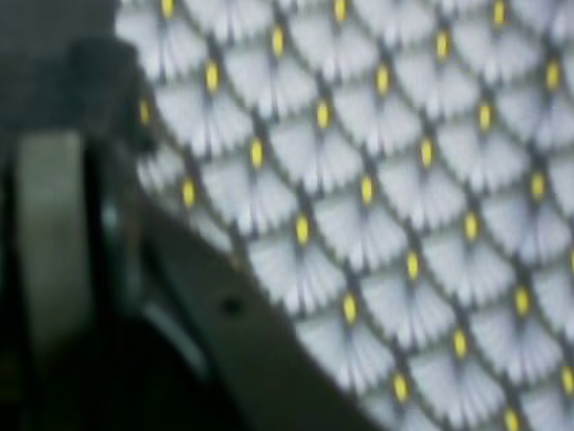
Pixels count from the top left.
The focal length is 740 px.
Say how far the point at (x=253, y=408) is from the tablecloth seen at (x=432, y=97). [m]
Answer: 0.218 m
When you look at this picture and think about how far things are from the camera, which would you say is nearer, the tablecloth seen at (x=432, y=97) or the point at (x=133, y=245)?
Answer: the point at (x=133, y=245)
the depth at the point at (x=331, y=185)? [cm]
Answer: 25.1 cm
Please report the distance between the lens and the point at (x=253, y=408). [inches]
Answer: 2.7 in
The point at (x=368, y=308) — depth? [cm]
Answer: 24.8 cm
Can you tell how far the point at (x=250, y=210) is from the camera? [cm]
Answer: 23.8 cm
